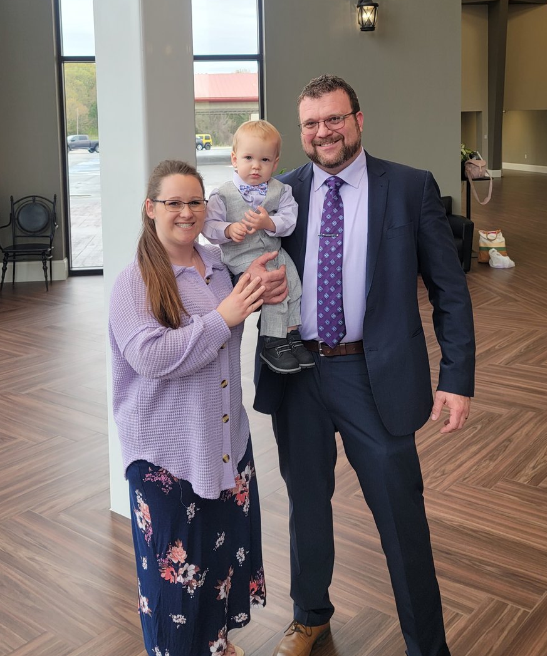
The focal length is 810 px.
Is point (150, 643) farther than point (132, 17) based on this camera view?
No

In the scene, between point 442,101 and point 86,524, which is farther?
point 442,101

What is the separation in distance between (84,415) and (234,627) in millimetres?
2669

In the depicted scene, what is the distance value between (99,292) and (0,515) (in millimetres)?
5312

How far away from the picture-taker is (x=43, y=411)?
16.1 feet

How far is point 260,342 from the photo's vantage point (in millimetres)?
2316

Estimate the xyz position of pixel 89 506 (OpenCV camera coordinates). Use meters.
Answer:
(-0.84, 0.81, 3.67)

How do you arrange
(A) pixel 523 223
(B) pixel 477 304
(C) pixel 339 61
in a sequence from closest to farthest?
(B) pixel 477 304 → (C) pixel 339 61 → (A) pixel 523 223

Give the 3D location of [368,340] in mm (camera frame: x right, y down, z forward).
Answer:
(256, 34, 2197)

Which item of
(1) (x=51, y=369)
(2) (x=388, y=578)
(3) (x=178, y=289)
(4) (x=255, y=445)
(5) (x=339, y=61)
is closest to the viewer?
(3) (x=178, y=289)

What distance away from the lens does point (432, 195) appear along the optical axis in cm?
224

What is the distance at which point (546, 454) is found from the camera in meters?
4.12

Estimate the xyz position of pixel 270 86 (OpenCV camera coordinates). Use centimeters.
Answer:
(-3, -270, 908)

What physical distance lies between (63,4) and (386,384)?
8.39 m

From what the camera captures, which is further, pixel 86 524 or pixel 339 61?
pixel 339 61

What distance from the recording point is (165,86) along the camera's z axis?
3.21 m

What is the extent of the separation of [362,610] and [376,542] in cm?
50

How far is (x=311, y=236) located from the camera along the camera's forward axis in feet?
7.55

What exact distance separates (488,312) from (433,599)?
16.9 feet

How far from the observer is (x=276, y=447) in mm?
4322

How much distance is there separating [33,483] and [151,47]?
2109mm

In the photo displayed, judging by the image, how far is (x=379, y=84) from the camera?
916 cm

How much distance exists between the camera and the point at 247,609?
243 centimetres
